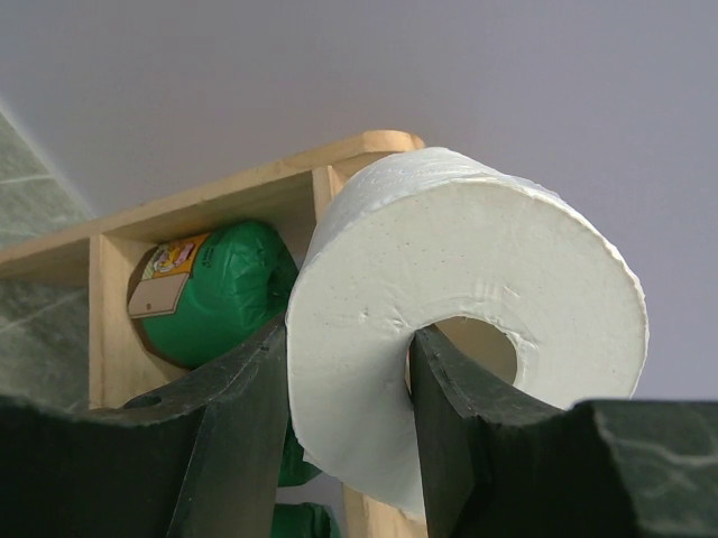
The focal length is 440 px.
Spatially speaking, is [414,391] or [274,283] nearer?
[414,391]

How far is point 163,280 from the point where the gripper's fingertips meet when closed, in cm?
25.7

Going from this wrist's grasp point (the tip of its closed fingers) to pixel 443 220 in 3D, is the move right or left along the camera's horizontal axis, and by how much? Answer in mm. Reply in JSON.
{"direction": "right", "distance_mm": 27}

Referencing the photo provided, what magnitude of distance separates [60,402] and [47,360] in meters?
0.051

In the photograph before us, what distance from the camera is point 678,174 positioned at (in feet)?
1.350

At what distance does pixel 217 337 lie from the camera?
13.25 inches

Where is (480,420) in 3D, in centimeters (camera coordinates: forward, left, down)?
(6.1, -1.6, 2.1)

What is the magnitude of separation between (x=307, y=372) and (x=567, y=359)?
0.081 m

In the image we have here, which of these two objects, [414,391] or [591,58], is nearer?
[414,391]

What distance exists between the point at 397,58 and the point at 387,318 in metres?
0.342

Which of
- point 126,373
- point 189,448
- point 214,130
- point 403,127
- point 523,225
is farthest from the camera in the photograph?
point 214,130

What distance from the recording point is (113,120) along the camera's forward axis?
1.613ft

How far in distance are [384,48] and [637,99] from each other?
231mm

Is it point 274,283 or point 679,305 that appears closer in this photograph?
point 274,283

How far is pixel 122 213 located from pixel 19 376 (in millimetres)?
272

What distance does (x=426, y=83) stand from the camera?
41.6 centimetres

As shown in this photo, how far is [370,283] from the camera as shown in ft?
0.437

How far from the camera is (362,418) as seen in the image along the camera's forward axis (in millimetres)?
144

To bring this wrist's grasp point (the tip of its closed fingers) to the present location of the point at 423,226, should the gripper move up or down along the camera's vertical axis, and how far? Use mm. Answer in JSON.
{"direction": "up", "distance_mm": 30}

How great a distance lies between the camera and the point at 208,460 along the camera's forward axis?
2.84 inches

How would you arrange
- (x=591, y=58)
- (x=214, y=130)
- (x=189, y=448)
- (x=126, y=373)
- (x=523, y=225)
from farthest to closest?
(x=214, y=130) > (x=591, y=58) > (x=126, y=373) > (x=523, y=225) > (x=189, y=448)

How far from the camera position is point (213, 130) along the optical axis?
478 millimetres

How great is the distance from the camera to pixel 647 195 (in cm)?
42.8

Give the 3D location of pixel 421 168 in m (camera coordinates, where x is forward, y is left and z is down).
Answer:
(0.144, -0.018, -0.032)

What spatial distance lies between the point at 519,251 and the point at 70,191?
61.1 centimetres

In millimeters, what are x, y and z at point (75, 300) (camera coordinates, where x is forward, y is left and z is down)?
(541, 362, 43)

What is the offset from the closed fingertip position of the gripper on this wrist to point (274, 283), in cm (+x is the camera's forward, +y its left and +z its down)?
(21.6, 7.2, -0.5)
